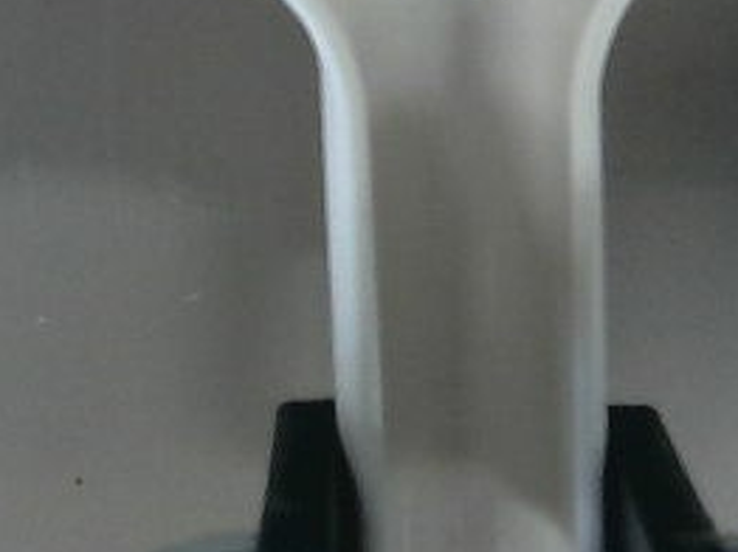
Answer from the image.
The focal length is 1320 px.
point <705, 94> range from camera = 23 centimeters
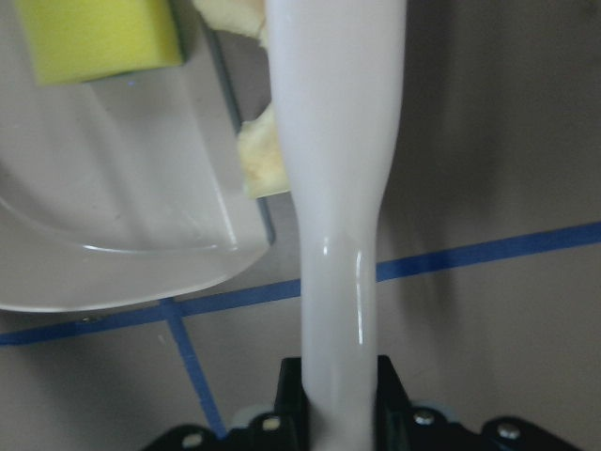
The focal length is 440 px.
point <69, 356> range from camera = 28 centimeters
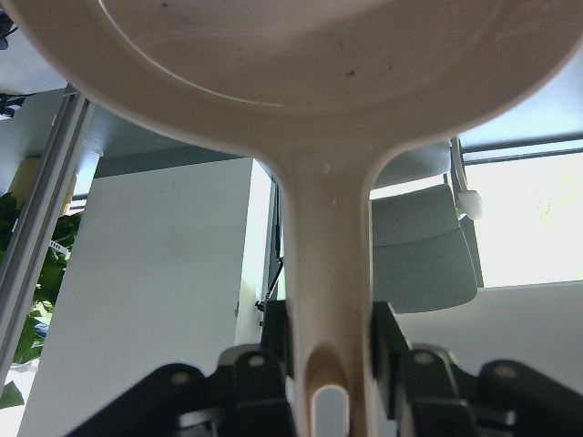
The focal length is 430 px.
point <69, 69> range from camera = 14 centimeters
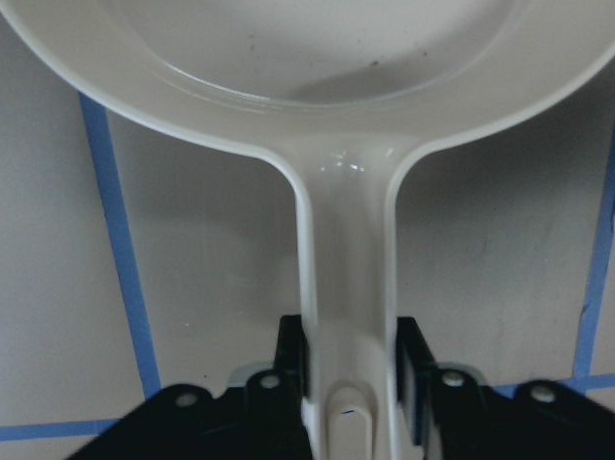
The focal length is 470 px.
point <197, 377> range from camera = 25 centimeters
